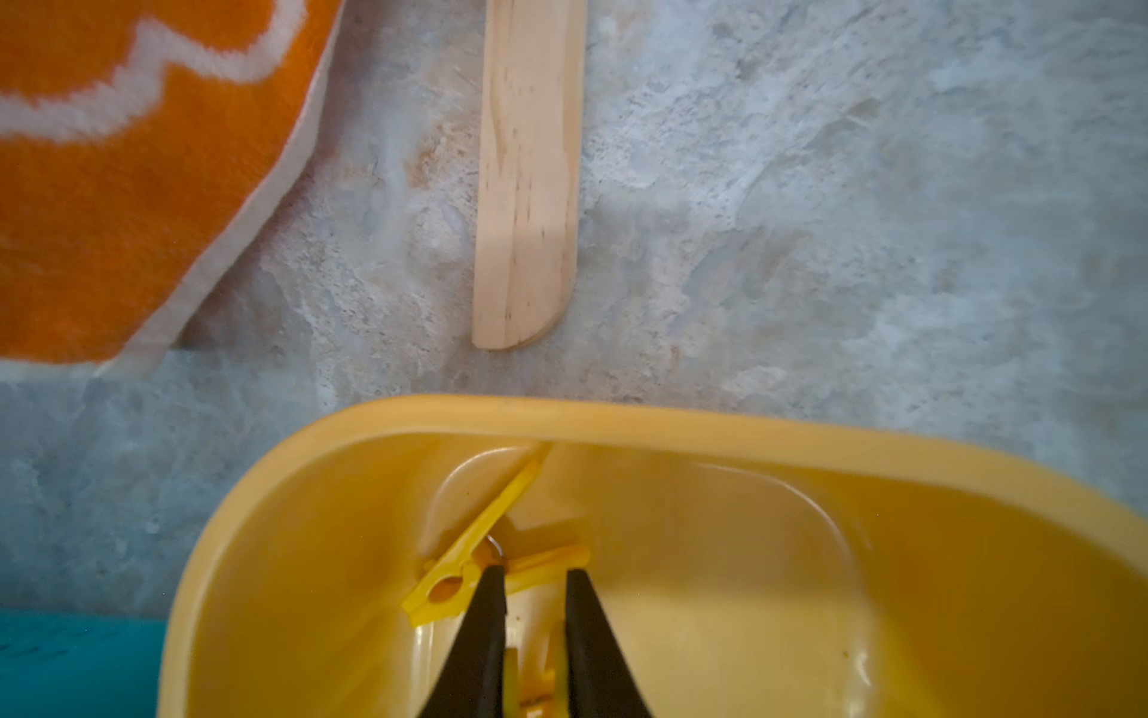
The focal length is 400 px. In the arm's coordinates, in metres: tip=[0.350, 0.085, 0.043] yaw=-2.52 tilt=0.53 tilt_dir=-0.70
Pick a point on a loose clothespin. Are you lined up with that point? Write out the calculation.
Loose clothespin: at (473, 546)
Where the gripper would land: (563, 547)
Offset right in the picture ≈ -0.025 m
Offset up in the picture ≈ 0.001 m
Picture right, in the arm's axes = (cos(yaw), sin(yaw)) = (cos(-2.52), sin(-2.52)) = (-0.813, -0.582)
Picture up, in the arm's axes = (-sin(yaw), cos(yaw)) = (0.582, -0.813)
Move = offset right · picture right + offset up · picture up = -0.025 · (-0.813, -0.582) + 0.001 · (0.582, -0.813) = (0.021, 0.014) m
Target = tip + move = (0.350, 0.085) + (0.021, 0.014) = (0.371, 0.099) m
Distance to move = √(0.021² + 0.014²) = 0.025 m
Lined up (within 0.02 m)? 0.025 ≥ 0.02, so no
